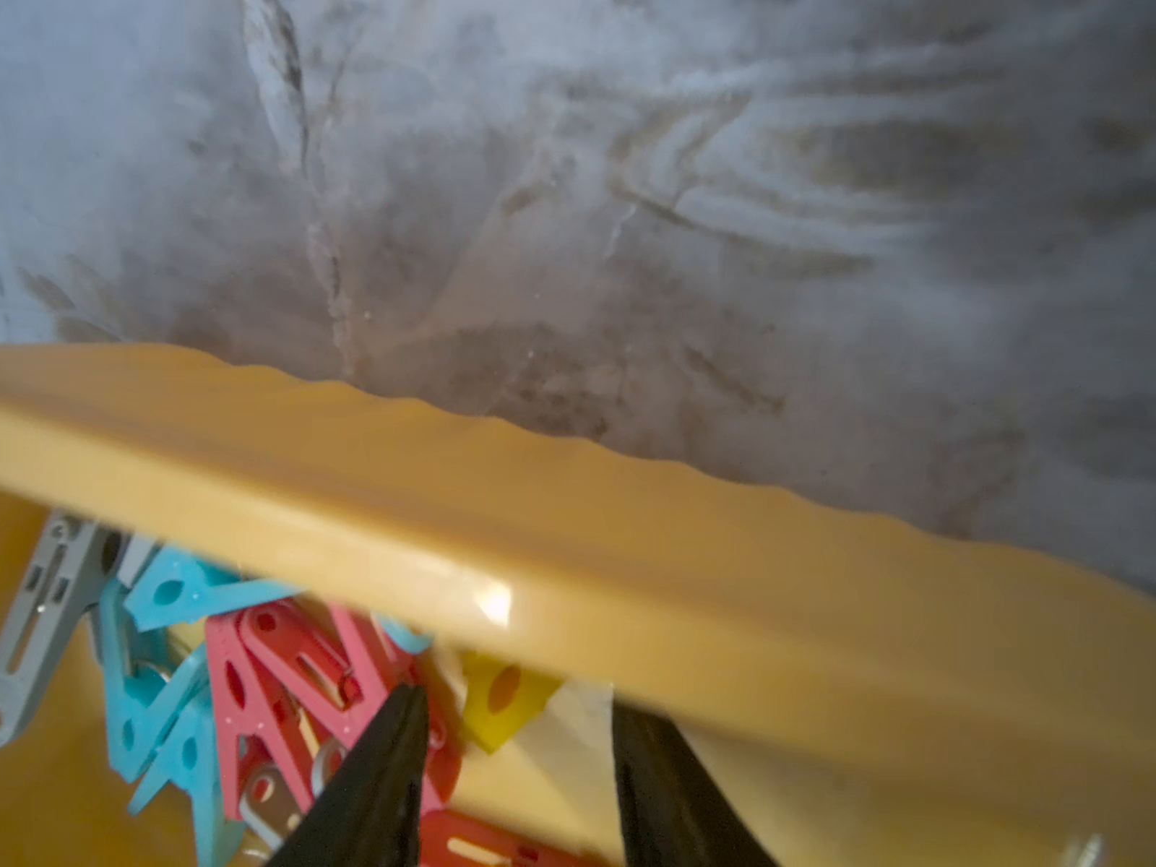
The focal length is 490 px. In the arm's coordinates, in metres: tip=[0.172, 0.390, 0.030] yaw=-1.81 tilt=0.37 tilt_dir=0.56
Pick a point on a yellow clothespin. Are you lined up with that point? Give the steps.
Yellow clothespin: at (503, 699)
Spot straight below the gripper: (525, 708)
Offset right in the picture ~ -0.004 m
Offset up in the picture ~ 0.003 m
Picture right, in the arm's axes = (cos(yaw), sin(yaw)) = (cos(-1.81), sin(-1.81)) = (-0.237, -0.972)
Picture up, in the arm's axes = (-sin(yaw), cos(yaw)) = (0.972, -0.237)
Move = offset right * picture right + offset up * picture up = -0.004 * (-0.237, -0.972) + 0.003 * (0.972, -0.237) = (0.004, 0.003) m
New position = tip + move = (0.172, 0.390) + (0.004, 0.003) = (0.176, 0.393) m
Distance to move = sqrt(0.004**2 + 0.003**2) = 0.005 m
Lined up (within 0.02 m)? 0.005 < 0.02, so yes
